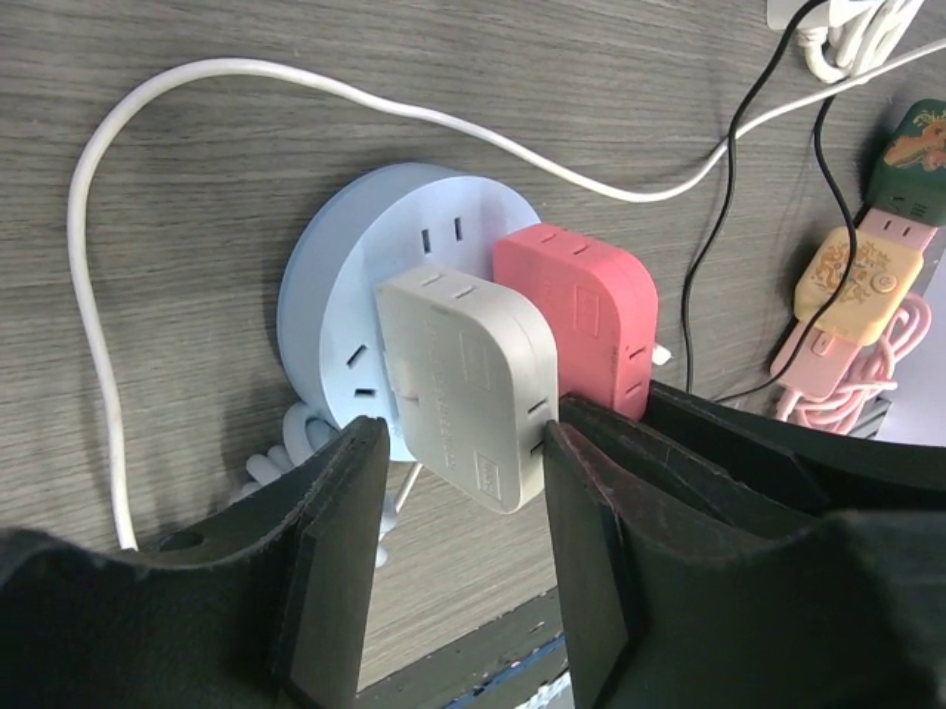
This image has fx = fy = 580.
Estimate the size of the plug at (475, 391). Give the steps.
Actual size ≈ 6.6 cm
Edges: (458, 271), (492, 508)
Size in pixels = √((492 − 458)² + (508 − 271)²) = 239 px
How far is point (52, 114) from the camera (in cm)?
13.7
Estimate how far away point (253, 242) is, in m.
0.177
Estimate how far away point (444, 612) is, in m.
0.319
